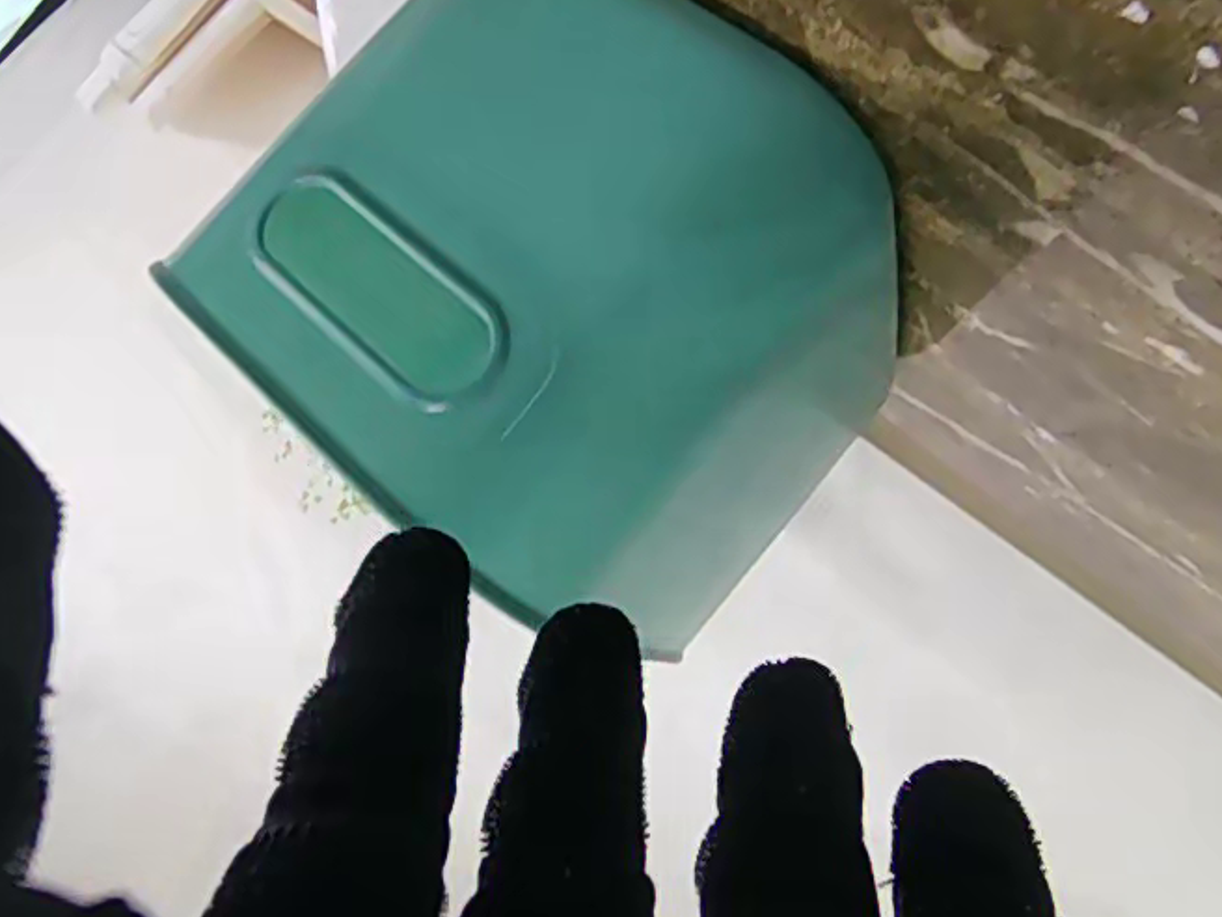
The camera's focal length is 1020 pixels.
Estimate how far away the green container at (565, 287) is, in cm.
24.6
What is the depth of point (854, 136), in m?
0.249
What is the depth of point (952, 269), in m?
0.289
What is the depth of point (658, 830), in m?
0.579
